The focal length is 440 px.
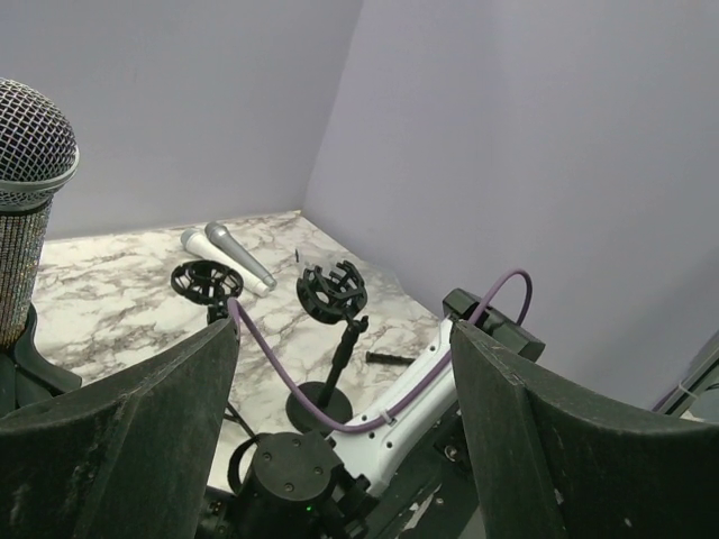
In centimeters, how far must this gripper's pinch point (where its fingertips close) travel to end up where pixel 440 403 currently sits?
28.7

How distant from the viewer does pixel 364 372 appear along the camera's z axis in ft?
2.732

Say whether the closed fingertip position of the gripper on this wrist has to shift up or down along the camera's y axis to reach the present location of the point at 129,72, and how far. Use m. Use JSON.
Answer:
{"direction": "up", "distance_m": 0.383}

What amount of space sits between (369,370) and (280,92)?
0.689 m

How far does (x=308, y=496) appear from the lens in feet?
0.972

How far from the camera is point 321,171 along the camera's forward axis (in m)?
1.294

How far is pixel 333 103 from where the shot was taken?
121.1 centimetres

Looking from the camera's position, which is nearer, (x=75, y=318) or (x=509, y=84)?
(x=75, y=318)

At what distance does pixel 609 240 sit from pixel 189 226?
3.059 feet

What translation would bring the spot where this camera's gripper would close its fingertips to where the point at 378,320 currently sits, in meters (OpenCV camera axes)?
(0.041, 0.084, 0.846)

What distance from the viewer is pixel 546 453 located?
7.3 cm

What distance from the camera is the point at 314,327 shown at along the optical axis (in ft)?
2.928

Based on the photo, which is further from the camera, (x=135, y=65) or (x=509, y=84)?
(x=509, y=84)

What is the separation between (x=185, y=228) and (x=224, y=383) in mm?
995

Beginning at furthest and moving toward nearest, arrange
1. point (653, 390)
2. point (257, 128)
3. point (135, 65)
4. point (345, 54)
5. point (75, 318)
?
point (345, 54) > point (257, 128) > point (653, 390) > point (135, 65) > point (75, 318)

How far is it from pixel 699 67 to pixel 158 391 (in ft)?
3.145

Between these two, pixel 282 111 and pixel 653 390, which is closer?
pixel 653 390

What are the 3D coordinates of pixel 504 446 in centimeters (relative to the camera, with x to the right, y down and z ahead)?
(3.0, 3.7, 9.3)

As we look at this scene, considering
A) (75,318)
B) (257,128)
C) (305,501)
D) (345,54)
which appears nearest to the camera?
(305,501)

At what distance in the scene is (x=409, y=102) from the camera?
107.5 centimetres

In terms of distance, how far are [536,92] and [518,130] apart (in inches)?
3.16

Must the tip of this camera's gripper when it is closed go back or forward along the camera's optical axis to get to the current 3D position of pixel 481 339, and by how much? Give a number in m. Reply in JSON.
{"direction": "back", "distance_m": 0.029}

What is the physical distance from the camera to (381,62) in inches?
43.31

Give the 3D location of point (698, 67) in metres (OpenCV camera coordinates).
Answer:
(0.565, -0.348, 0.733)

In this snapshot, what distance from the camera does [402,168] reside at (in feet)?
3.694

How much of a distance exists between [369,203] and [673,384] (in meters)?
0.803

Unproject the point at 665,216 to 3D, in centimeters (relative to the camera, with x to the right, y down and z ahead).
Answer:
(55.9, -10.8, 80.3)
